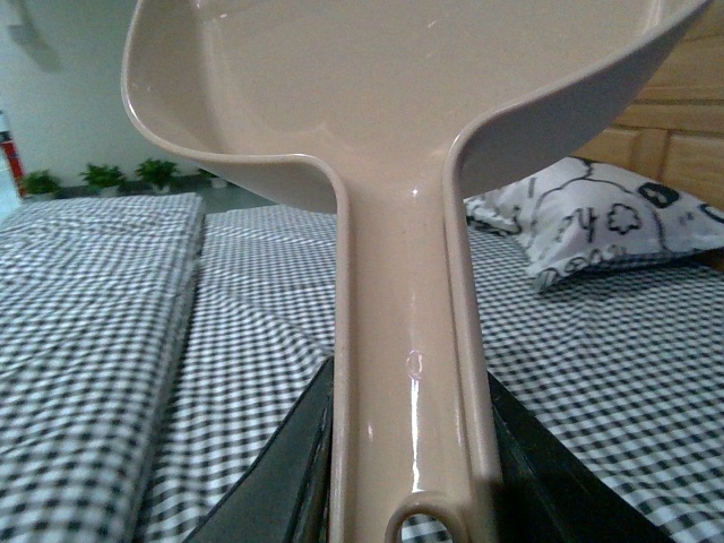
What depth does the camera see point <614, 79> at (centimetres)?
Answer: 10.2
What depth does the camera see the beige dustpan @ <396, 102> at (centimetres)?
Answer: 17.9
What depth does the camera see point <615, 415> at (centimetres)?
Answer: 54.1
What depth does the camera see point <218, 454> at (centimetres)?
Answer: 49.0
What depth does the camera see point <656, 429> at (centimetres)?
Answer: 51.4
What depth does the camera see point <253, 484> at (centimetres)?
Answer: 6.4
Find the depth of point <695, 384>. I need it in centimetres.
Answer: 57.8
Let me know the depth of point <620, 362>. I need it in centimetres.
Answer: 63.1
